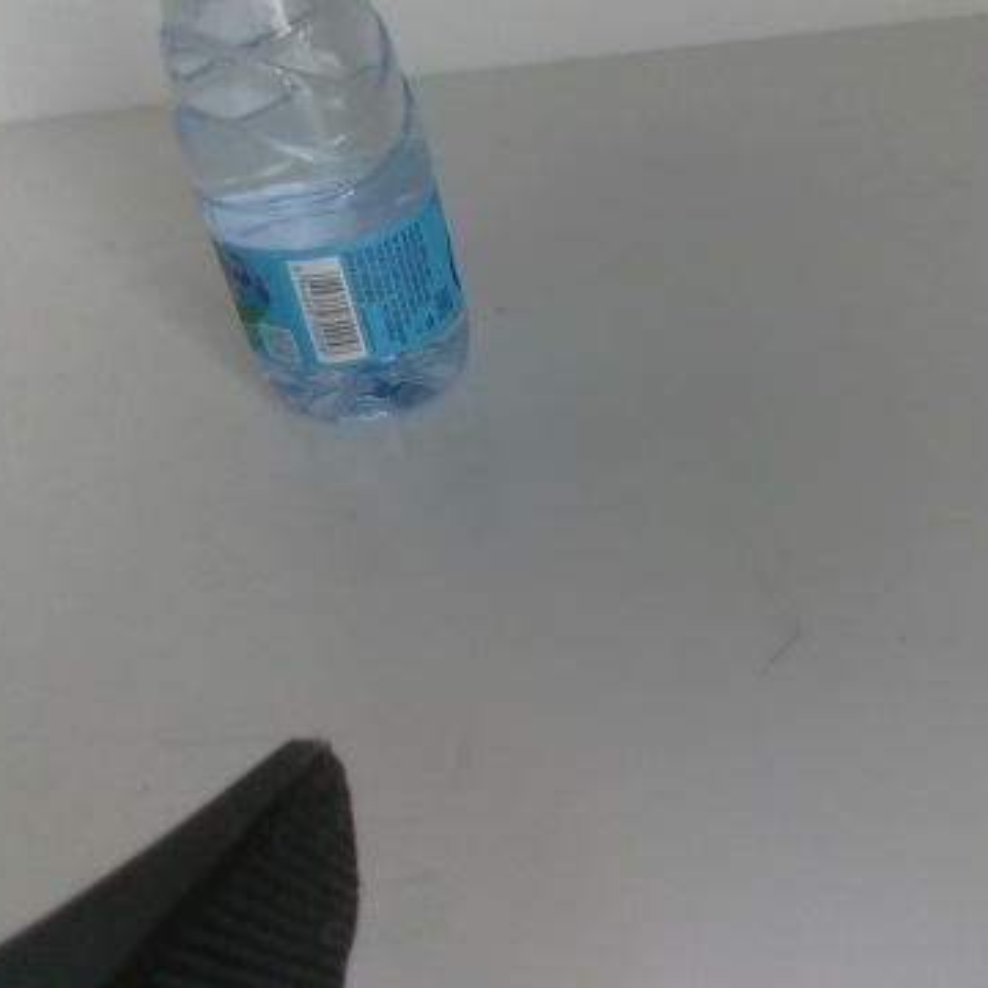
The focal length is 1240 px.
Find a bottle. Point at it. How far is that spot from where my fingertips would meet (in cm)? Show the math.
Where the fingertips would meet: pixel (722, 835), depth ≈ 11.9 cm
Bottle: pixel (295, 119), depth ≈ 32.7 cm
Forward = object depth - fingertip depth = 32.7 - 11.9 = 20.8 cm
Right of the fingertips ≈ -10.0 cm
Down from the fingertips ≈ -13.2 cm
Straight-line distance = √(forward² + right² + down²) = √(20.8² + (-10.0)² + (-13.2)²) = 26.6 cm
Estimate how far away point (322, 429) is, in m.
0.38
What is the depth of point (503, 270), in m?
0.45
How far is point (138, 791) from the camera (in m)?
0.28
